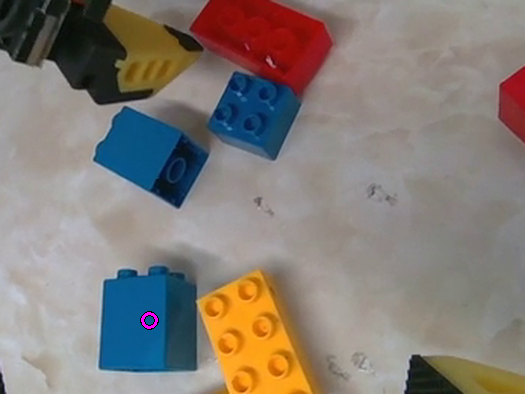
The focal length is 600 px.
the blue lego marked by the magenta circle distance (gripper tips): 16.0 cm
